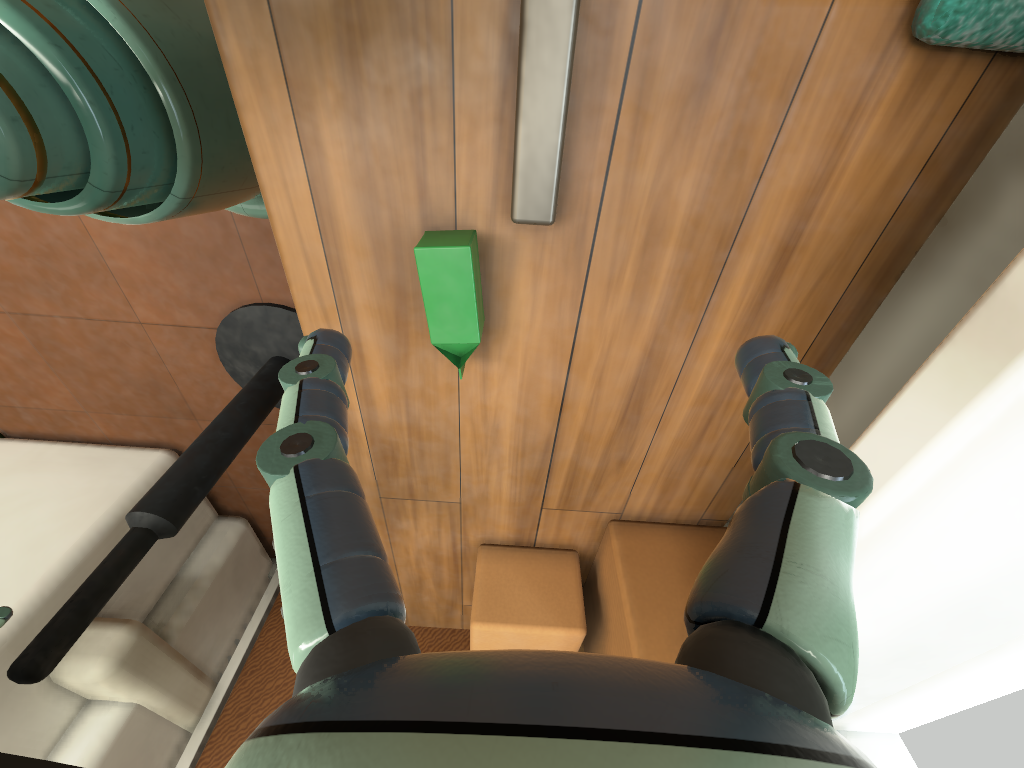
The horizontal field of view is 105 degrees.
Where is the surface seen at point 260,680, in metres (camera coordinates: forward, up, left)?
(1.725, -1.301, 1.103)

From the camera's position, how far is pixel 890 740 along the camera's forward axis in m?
0.65

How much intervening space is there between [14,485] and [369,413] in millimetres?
1864

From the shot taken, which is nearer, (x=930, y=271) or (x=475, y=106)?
(x=475, y=106)

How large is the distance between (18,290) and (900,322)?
2.15 m

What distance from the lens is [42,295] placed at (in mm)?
1209

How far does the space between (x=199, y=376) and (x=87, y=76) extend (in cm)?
120.1

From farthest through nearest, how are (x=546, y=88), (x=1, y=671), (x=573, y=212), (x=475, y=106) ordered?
(x=1, y=671) → (x=573, y=212) → (x=475, y=106) → (x=546, y=88)

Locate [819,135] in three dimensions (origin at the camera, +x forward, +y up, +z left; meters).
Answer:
(0.315, 0.199, -0.247)

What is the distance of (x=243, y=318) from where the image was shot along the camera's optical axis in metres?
1.21

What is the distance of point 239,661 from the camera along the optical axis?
1765 millimetres

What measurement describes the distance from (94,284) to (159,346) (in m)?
0.23

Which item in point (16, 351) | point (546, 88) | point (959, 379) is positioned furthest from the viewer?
point (16, 351)

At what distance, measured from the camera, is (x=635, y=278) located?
0.39m

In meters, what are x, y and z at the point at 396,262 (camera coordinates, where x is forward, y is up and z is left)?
(0.390, 0.121, 0.115)

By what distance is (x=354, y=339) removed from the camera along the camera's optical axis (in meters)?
0.45

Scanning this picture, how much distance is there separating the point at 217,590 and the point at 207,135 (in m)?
1.90

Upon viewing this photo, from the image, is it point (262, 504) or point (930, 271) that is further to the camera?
point (262, 504)

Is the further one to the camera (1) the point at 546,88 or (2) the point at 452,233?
(2) the point at 452,233

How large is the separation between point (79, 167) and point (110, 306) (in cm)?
106.8

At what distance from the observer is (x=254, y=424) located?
1094 mm

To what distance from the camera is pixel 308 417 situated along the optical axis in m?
0.07

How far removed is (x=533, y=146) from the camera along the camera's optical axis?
309 mm
